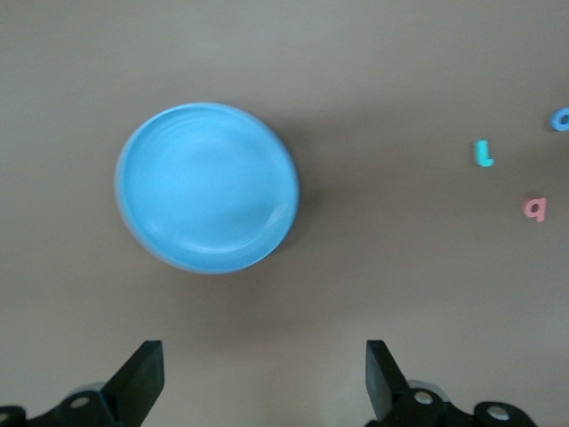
From the lens, the surface at x=243, y=117 is about 358 millimeters away.
The segment joining the surface at x=243, y=117 and the surface at x=154, y=111 has a length of 100 millimeters.
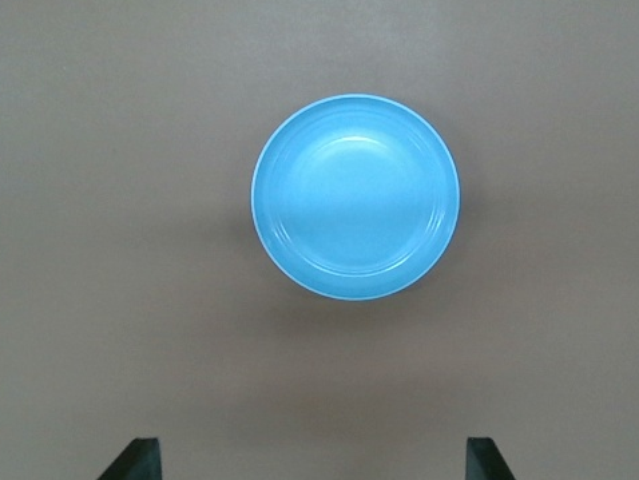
From the lens, the surface at x=385, y=252 is about 516 millimeters away.
The segment joining the surface at x=257, y=106 and the surface at x=599, y=253 has a length of 373 millimeters.
